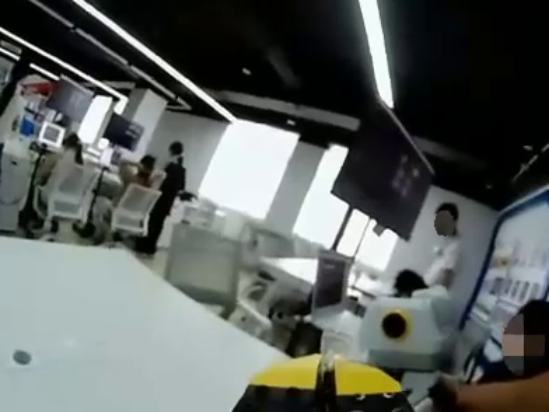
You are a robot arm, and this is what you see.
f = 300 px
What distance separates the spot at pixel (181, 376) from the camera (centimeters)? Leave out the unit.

55.3

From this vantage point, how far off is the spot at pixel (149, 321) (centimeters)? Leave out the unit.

73.0

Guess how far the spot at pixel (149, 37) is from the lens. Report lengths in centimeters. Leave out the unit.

367.6

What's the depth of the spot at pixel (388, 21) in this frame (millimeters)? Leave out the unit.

2002

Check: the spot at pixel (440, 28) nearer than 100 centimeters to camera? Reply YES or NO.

NO

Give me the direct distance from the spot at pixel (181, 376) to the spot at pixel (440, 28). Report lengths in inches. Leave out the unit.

103.4

